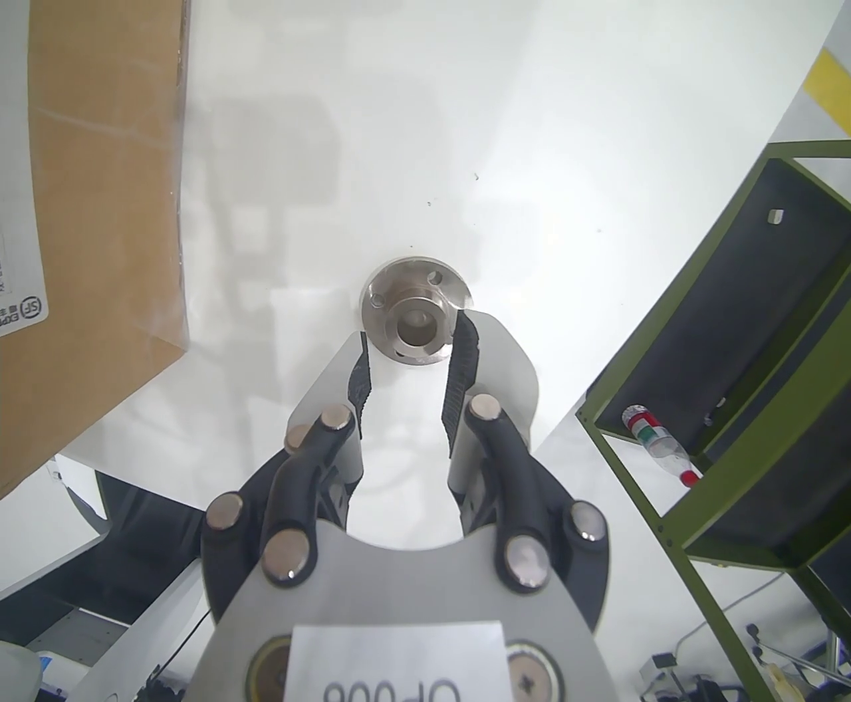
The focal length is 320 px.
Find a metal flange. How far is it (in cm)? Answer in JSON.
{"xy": [416, 293], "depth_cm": 14.7}
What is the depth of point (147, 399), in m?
0.197
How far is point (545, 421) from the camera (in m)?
0.190
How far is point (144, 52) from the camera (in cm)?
10.2
